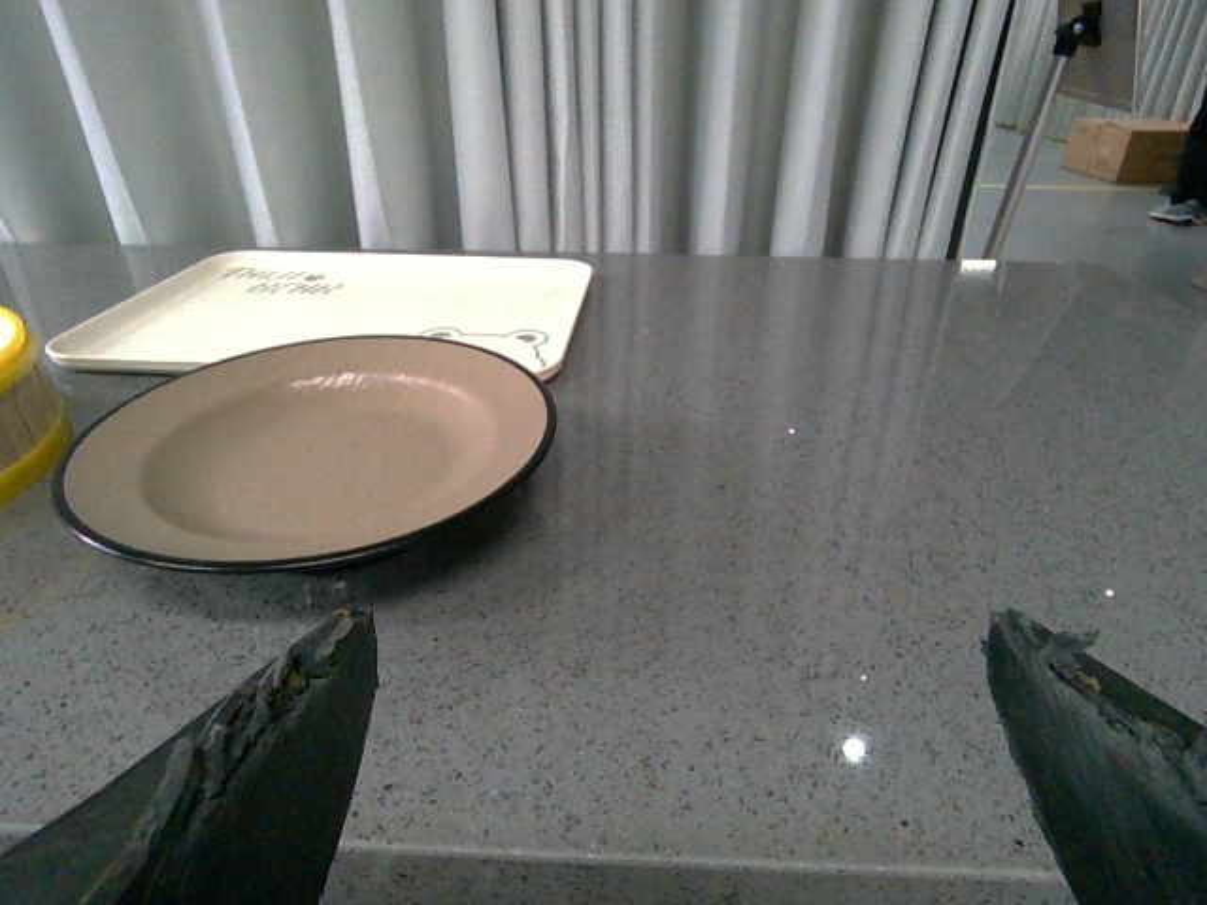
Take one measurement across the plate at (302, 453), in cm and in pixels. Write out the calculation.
Physical span ~ 21.6 cm
Opposite edges: (57, 507), (556, 407)
Span in the image = sqrt((556 - 57)**2 + (507 - 407)**2) = 509 px
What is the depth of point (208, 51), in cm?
74.1
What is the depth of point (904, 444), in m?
0.45
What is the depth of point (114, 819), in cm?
6.2
